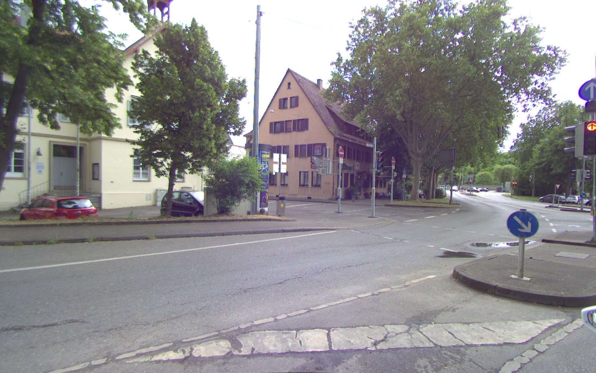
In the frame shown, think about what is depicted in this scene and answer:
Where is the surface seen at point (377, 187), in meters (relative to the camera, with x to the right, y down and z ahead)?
(11.24, -0.11, 44.60)

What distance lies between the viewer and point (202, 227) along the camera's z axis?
9.16 m

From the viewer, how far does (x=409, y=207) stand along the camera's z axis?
22.8 m

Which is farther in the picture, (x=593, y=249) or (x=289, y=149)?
(x=289, y=149)

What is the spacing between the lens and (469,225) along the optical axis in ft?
40.9

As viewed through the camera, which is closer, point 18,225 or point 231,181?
point 18,225

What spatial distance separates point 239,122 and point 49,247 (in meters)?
6.91

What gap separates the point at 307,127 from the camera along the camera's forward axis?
33881 mm

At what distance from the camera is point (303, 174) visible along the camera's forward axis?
37.0 m

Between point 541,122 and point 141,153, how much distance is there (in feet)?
294

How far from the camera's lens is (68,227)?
26.8ft

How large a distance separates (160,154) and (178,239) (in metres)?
3.49

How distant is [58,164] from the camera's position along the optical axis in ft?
69.8

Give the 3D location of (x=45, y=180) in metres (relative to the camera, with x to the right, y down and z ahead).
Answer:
(-16.70, -0.55, 20.07)

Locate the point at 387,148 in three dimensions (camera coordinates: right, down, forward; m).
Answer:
(10.82, -4.77, 38.10)

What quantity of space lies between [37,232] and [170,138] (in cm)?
439

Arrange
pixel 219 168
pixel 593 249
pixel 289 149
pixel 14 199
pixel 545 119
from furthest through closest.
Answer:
1. pixel 545 119
2. pixel 289 149
3. pixel 14 199
4. pixel 219 168
5. pixel 593 249

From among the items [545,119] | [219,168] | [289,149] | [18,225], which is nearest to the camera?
[18,225]

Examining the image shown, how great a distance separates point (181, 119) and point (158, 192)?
1344cm

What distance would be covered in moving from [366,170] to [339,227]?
30780 millimetres

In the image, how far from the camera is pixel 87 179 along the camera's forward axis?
21.9 m

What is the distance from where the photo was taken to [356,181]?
37.1m

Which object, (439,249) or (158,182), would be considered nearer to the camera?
(439,249)
